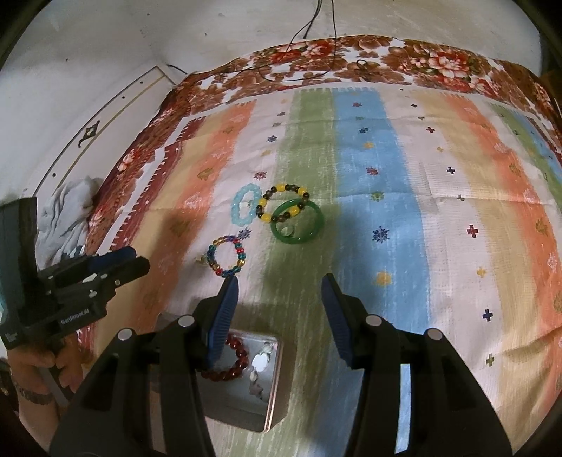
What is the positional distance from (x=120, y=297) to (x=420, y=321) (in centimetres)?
46.8

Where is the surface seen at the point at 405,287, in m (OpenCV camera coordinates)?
(0.141, 0.068, 0.210)

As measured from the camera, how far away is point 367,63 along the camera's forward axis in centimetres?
55.4

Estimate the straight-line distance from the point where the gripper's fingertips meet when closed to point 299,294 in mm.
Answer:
125

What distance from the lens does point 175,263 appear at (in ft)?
1.032

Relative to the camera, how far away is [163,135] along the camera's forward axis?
637mm

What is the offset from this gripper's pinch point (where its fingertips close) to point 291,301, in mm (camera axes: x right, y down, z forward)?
(11, 50, 114)

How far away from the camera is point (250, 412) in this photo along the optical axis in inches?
6.81

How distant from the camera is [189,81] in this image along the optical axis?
2.723 feet

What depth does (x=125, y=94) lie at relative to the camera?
0.689 metres

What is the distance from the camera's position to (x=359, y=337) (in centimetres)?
7.3

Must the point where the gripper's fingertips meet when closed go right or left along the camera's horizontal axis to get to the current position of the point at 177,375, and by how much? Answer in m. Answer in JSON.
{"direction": "left", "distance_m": 0.034}

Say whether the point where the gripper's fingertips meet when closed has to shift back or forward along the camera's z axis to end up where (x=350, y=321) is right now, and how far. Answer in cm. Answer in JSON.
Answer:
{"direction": "back", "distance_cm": 4.9}

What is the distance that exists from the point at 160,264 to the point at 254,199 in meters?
0.197

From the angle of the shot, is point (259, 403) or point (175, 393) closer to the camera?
point (175, 393)

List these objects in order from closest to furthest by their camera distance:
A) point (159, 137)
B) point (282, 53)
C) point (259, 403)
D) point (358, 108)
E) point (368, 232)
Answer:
point (259, 403), point (368, 232), point (358, 108), point (159, 137), point (282, 53)

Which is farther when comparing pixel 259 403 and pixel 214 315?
pixel 259 403

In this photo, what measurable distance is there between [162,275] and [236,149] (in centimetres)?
30.0

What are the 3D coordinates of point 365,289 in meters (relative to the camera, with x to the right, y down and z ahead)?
(0.096, 0.070, 0.225)

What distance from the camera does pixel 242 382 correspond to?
0.196 m

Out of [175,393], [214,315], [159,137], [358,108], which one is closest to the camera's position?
[175,393]

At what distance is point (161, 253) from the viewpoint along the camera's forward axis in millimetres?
337

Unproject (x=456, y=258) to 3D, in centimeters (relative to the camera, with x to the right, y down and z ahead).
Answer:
(22.0, 3.9, 20.2)

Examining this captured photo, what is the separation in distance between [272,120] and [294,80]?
265 millimetres

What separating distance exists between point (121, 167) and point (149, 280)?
1.848ft

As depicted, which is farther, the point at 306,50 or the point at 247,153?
the point at 306,50

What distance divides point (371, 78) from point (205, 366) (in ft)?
2.434
